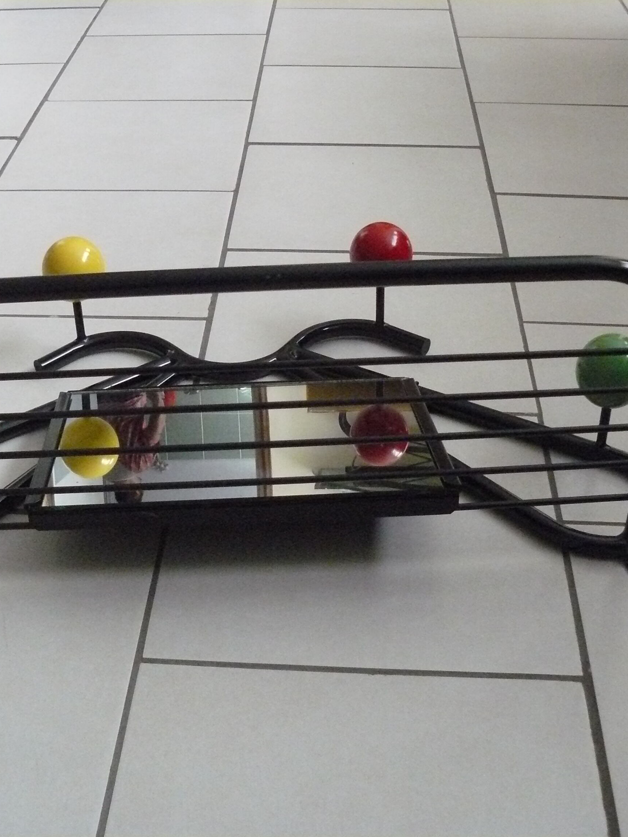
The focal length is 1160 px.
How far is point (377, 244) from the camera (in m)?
1.10
